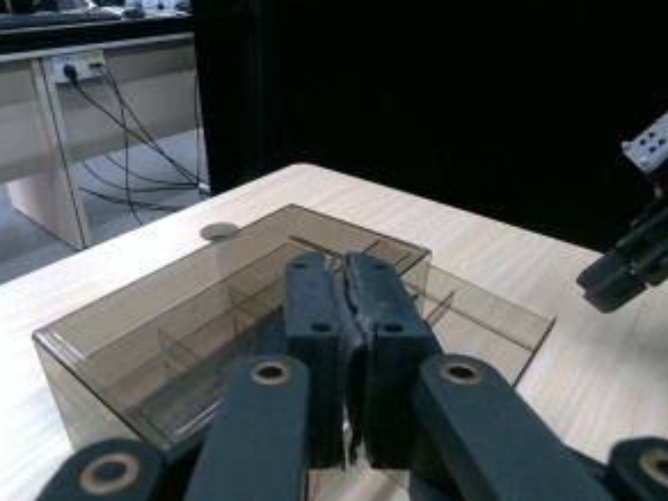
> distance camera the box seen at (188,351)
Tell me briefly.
37.1 centimetres from the camera.
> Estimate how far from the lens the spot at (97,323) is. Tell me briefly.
Depth: 29.9 centimetres.
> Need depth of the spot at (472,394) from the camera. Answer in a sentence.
The spot at (472,394) sits about 6.7 centimetres away.
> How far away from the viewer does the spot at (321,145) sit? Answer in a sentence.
It's roughly 141.8 centimetres from the lens.
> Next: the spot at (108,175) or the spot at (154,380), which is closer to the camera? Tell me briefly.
The spot at (154,380), I think.
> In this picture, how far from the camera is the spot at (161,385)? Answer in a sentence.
The spot at (161,385) sits about 35.9 centimetres away.
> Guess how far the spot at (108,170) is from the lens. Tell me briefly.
Depth: 224.1 centimetres.
